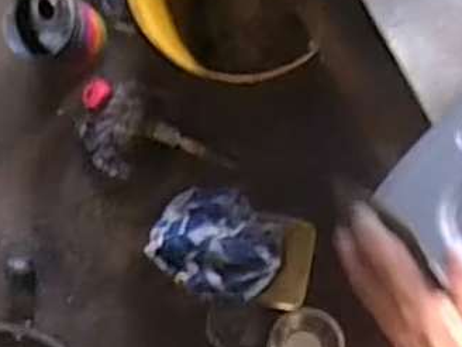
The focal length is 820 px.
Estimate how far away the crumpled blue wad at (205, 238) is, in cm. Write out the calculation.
Endpoints: (143, 248), (282, 248)
Physical span ≈ 16.2 cm
Span in pixels = 282 - 143 = 139 px
Depth = focal length · physical span / span in pixels = 820 · 16.2 / 139 = 95.6 cm
